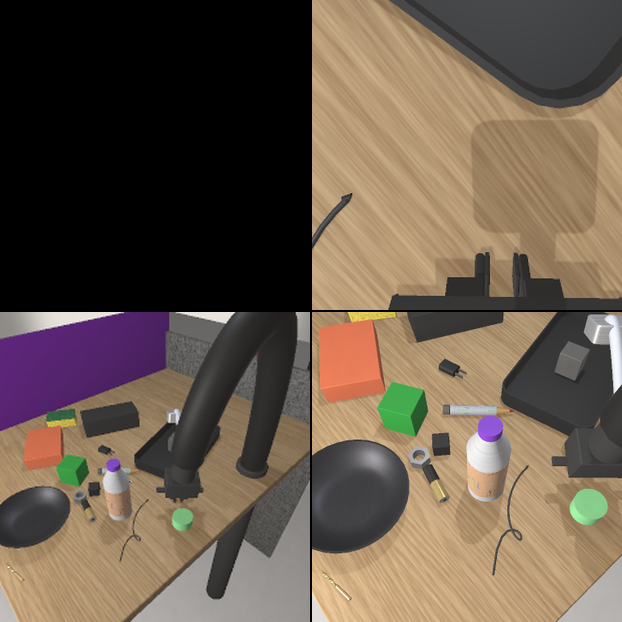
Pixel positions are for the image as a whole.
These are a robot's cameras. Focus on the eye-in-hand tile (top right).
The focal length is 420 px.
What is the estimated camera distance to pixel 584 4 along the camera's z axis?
0.566 feet

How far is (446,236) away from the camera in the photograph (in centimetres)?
21.1

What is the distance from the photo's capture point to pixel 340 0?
0.18 m

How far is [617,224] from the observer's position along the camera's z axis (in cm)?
20.0

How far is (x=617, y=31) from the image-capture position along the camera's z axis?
17.4 cm

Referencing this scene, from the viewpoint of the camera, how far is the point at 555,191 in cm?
19.9

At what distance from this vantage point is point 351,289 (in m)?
0.23

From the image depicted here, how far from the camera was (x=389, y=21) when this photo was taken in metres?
0.18

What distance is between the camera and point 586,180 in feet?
0.64

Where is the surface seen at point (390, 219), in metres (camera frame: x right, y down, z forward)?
(-0.038, 0.033, 0.212)
